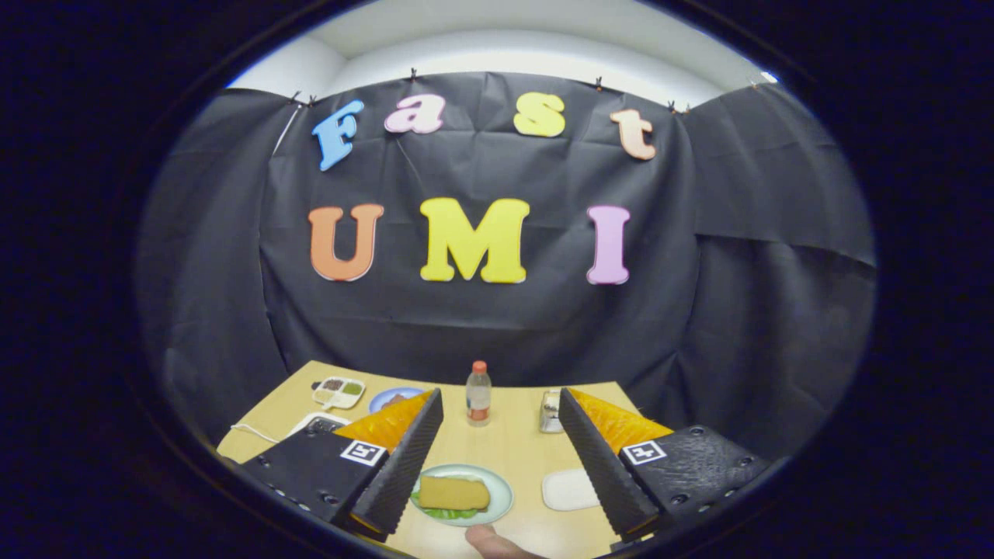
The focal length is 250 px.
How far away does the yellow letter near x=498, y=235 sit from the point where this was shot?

81.0 centimetres

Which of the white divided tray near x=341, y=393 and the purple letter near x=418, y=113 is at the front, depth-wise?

the white divided tray

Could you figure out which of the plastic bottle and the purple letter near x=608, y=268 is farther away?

the purple letter

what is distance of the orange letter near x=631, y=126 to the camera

71.1 centimetres

